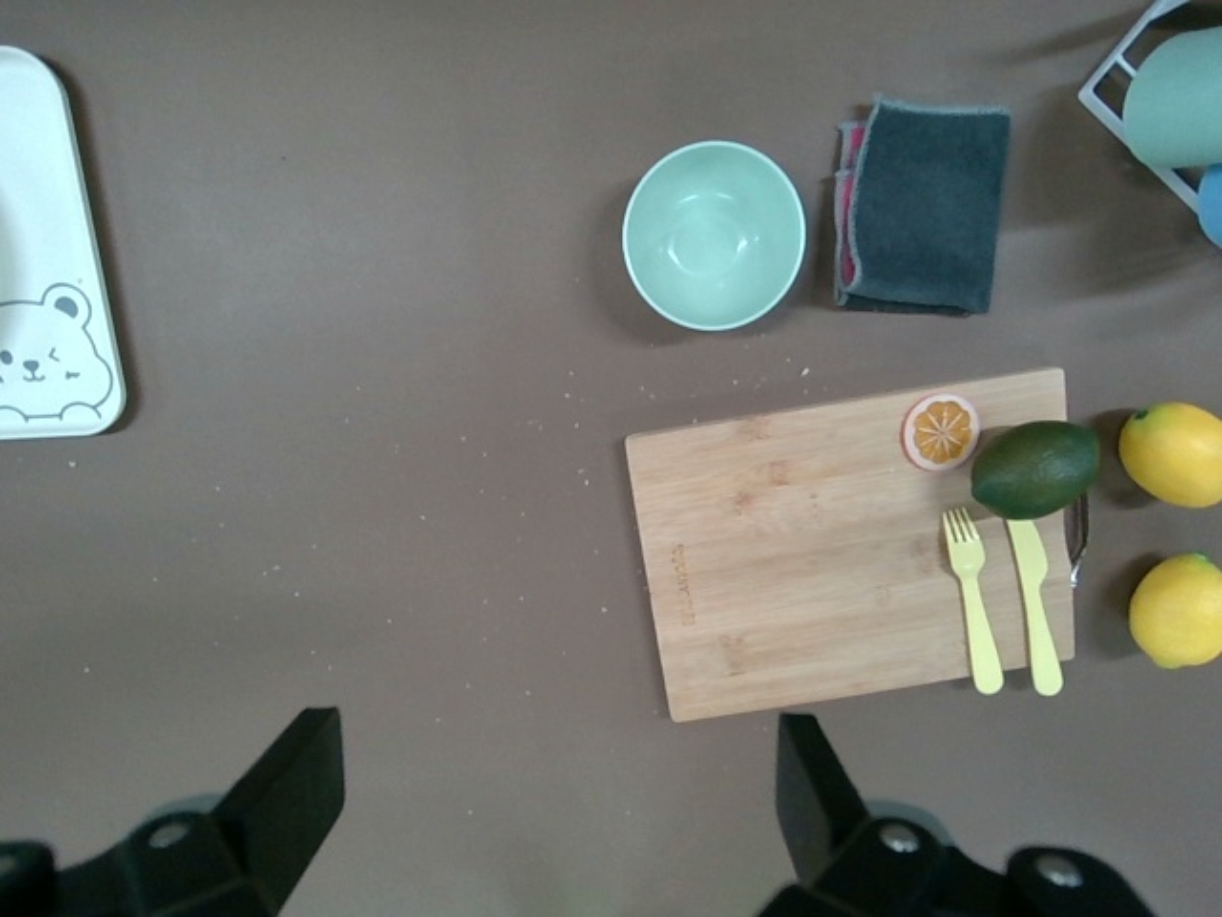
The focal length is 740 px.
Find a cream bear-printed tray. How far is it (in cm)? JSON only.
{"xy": [62, 377], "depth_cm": 55.5}
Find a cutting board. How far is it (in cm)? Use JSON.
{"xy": [804, 587], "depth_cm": 57.6}
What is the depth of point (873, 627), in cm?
58.3
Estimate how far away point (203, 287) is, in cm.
54.6
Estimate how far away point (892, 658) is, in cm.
58.8
